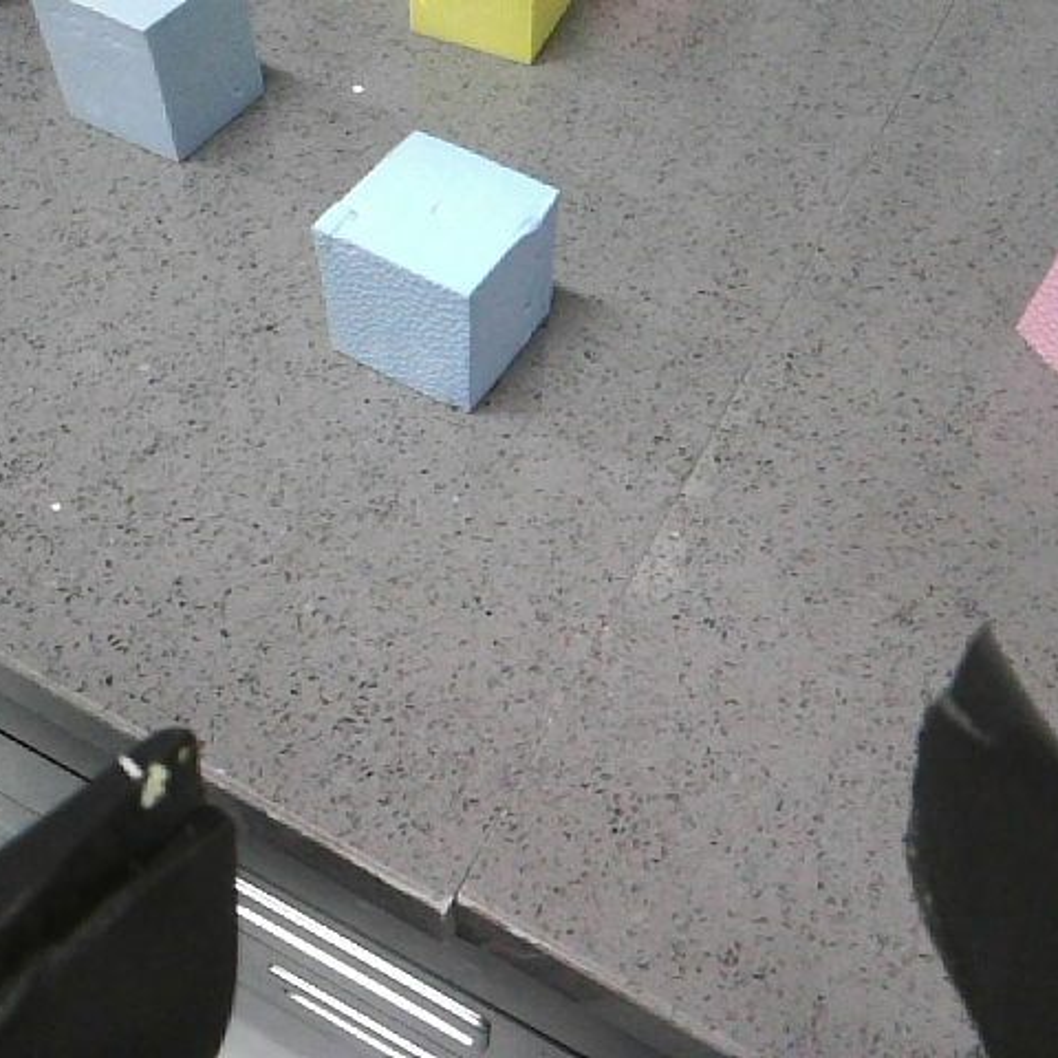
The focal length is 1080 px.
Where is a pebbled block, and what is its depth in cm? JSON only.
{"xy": [437, 267], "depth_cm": 34.7}
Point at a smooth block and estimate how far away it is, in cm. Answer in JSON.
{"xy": [153, 67], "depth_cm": 42.1}
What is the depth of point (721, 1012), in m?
0.283
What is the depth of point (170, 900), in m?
0.102
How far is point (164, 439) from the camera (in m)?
0.376
